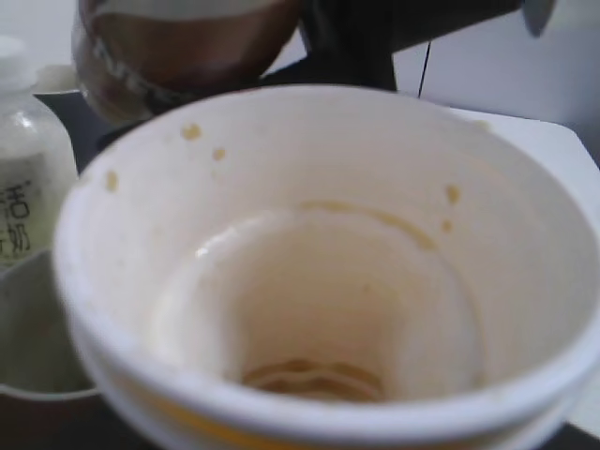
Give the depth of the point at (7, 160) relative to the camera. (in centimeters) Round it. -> 21 cm
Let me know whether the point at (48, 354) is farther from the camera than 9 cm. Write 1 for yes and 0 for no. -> 1
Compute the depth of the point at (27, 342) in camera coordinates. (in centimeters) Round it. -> 18 cm
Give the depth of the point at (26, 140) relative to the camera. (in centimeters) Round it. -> 21 cm
